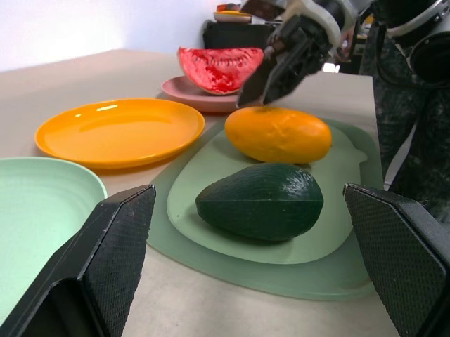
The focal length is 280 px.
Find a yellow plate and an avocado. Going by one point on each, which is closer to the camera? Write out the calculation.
Yellow plate: pixel (121, 133), depth ~ 34.4 cm
Avocado: pixel (271, 201), depth ~ 17.1 cm
Compare the depths: 17.1 < 34.4
Answer: avocado
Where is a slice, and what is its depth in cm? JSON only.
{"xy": [219, 71], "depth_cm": 47.8}
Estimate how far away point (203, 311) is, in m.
0.15
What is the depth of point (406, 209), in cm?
7.1
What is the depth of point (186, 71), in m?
0.47
